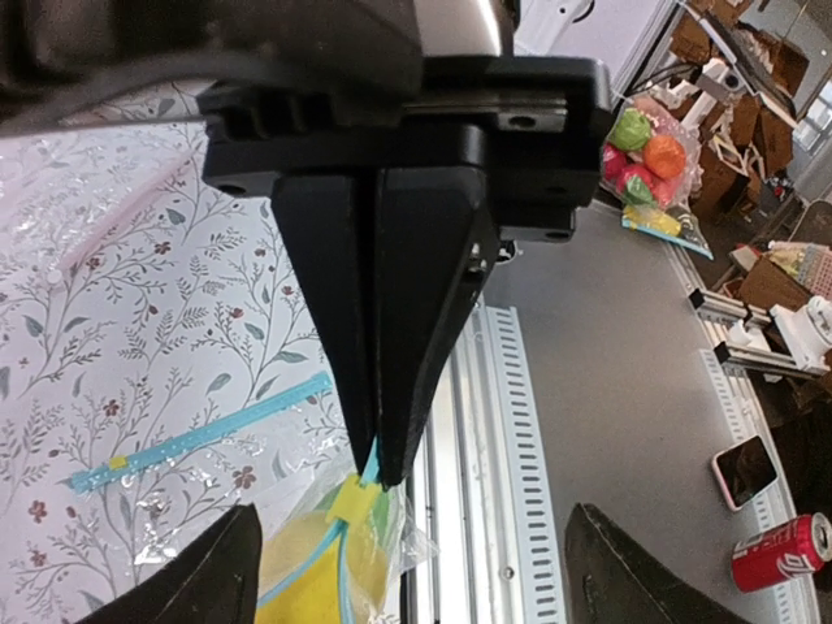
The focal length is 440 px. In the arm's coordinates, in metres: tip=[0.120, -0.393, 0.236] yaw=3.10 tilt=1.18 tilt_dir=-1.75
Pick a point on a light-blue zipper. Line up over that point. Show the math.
Light-blue zipper: at (120, 467)
Where the gripper would land: (313, 589)
Gap right in the picture ~ -0.156 m
Gap up in the picture ~ 0.062 m
Picture right, in the arm's axes = (cos(yaw), sin(yaw)) = (cos(3.10), sin(3.10)) = (-0.999, 0.042)
Picture up, in the arm's axes = (-sin(yaw), cos(yaw)) = (-0.042, -0.999)
Move = gap right * picture right + gap up * picture up = -0.156 * (-0.999, 0.042) + 0.062 * (-0.042, -0.999) = (0.153, -0.068) m
New position = tip + move = (0.120, -0.393) + (0.153, -0.068) = (0.273, -0.461) m
Distance to move = sqrt(0.153**2 + (-0.068)**2) = 0.167 m
Lined up before the move (within 0.02 m)? 0.167 >= 0.02, so no
